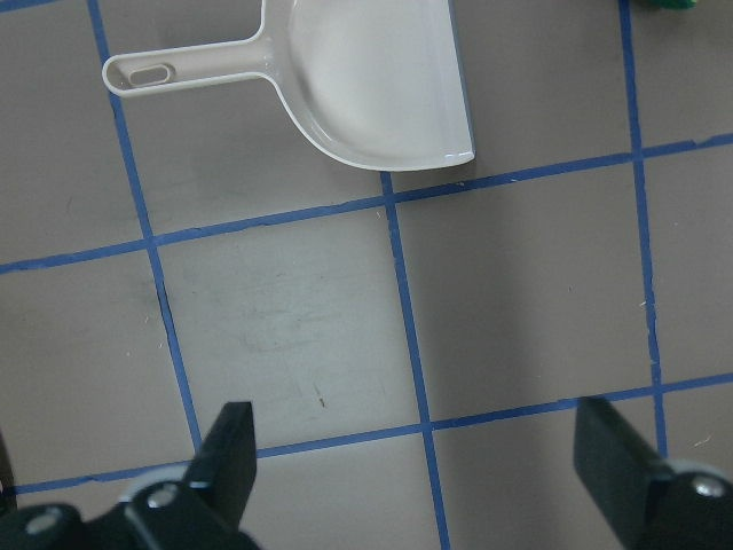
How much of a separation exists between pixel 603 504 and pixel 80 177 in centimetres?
53.8

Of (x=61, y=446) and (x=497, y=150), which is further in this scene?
(x=61, y=446)

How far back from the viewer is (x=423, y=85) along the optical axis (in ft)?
1.63

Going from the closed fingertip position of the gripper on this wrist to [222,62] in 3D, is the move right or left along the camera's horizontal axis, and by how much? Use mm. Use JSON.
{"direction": "left", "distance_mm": 137}

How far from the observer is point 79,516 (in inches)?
3.82

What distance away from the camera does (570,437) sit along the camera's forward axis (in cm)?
55.6

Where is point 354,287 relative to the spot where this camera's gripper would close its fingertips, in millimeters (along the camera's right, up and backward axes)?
(-33, 26, -373)

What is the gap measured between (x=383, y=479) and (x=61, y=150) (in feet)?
1.51

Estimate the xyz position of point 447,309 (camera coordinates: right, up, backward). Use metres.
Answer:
(0.071, -0.036, -0.535)

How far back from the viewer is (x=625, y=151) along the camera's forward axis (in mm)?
509

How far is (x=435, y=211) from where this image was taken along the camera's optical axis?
0.52 m

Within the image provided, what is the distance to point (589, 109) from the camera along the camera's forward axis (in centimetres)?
50.3

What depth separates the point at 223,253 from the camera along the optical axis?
0.53 meters

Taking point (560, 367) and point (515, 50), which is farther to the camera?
point (560, 367)

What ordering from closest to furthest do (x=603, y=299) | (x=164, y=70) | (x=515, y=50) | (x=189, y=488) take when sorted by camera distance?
(x=189, y=488)
(x=164, y=70)
(x=515, y=50)
(x=603, y=299)

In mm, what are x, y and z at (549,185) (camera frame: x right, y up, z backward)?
(166, 85, -514)

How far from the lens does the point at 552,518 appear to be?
0.57m

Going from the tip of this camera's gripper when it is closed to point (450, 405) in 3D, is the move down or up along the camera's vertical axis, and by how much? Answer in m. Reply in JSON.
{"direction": "down", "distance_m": 0.096}

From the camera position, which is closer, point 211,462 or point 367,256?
point 211,462

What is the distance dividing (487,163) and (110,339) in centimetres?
41.5

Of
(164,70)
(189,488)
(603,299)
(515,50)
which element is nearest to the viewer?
(189,488)

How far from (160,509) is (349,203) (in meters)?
0.44

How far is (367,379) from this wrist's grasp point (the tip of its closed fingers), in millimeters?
396

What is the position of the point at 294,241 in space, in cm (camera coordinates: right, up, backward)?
(-8.0, 3.2, -52.5)

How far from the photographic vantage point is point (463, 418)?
55.4cm

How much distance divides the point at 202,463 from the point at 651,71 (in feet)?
1.75

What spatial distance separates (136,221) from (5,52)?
0.20 metres
